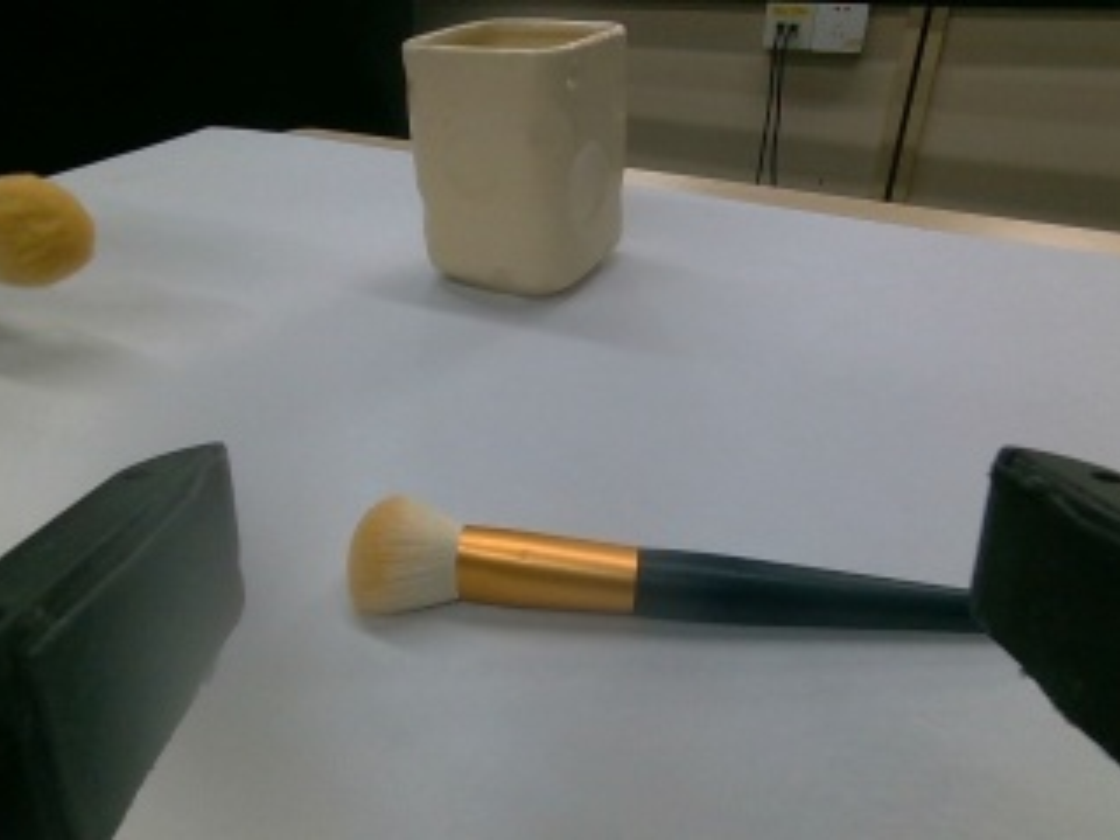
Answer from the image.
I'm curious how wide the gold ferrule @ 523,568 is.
1.8 cm
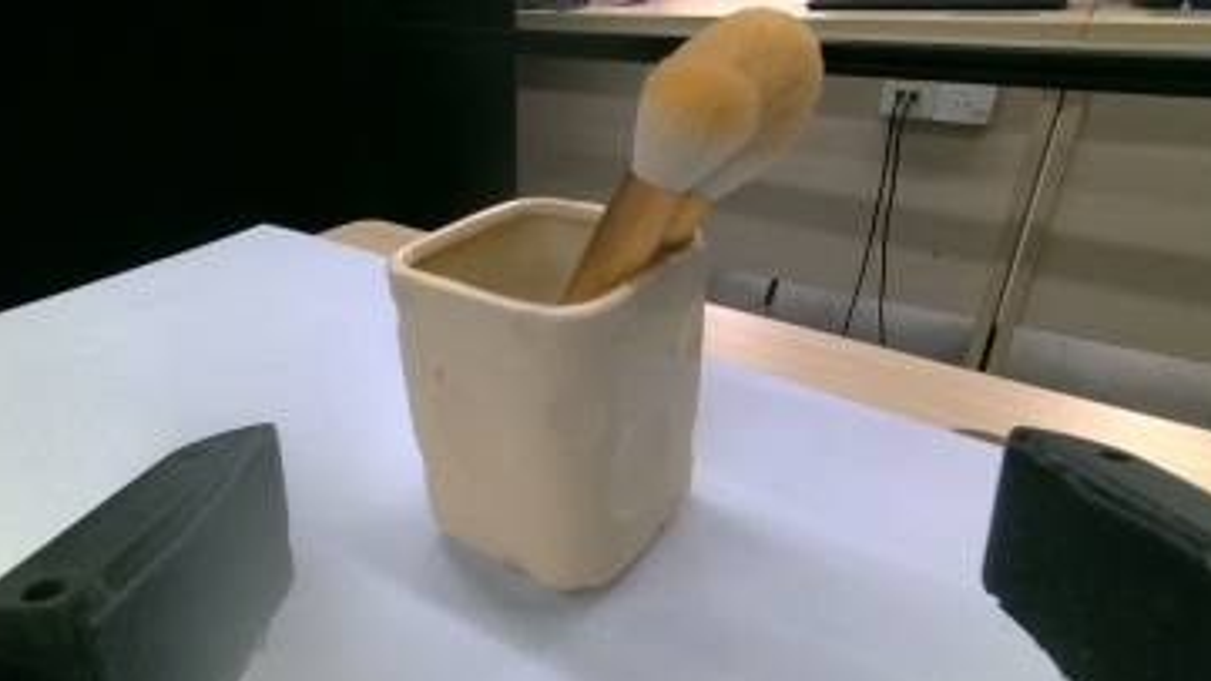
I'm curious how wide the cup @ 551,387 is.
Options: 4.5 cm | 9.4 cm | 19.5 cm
9.4 cm
